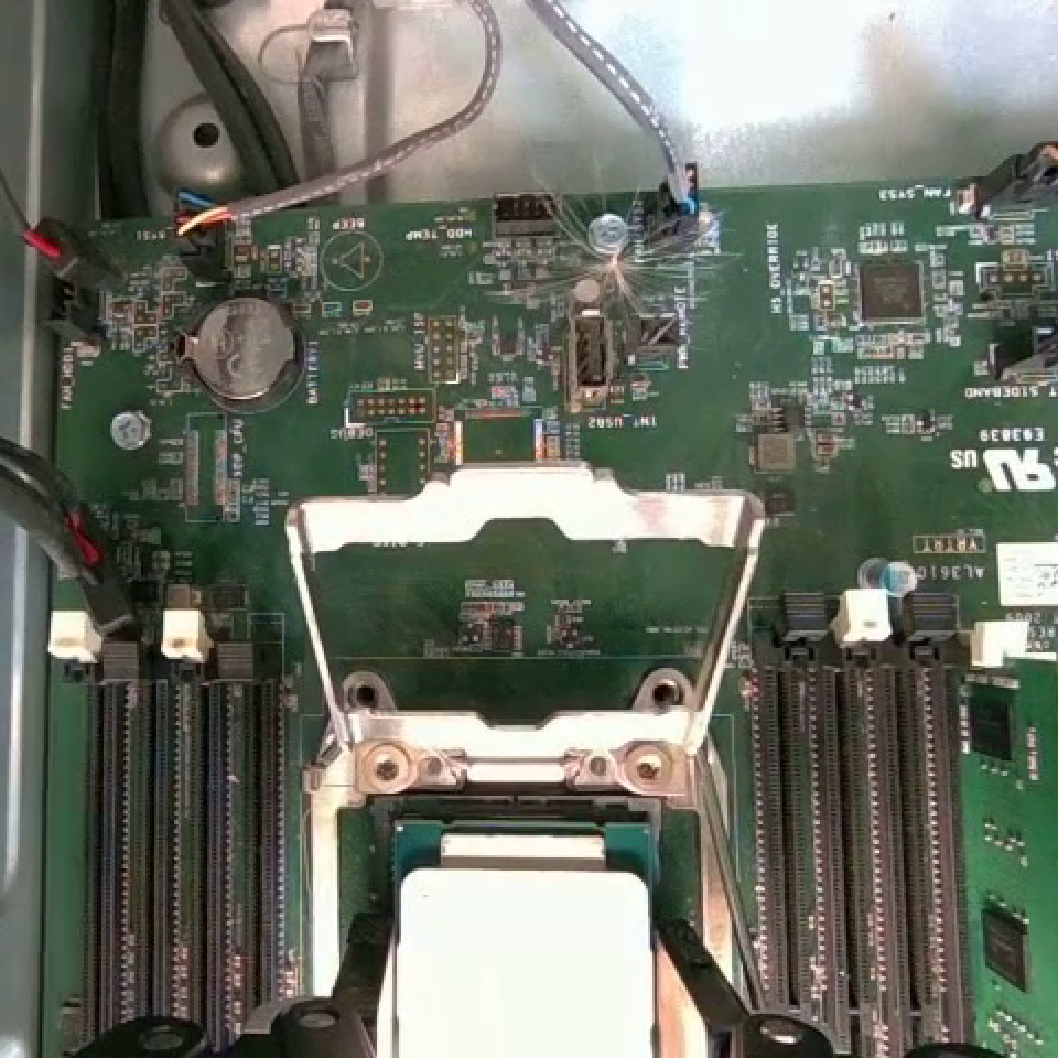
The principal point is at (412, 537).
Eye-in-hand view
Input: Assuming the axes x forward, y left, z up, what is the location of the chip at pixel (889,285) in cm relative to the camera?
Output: (16.3, -8.9, 4.7)
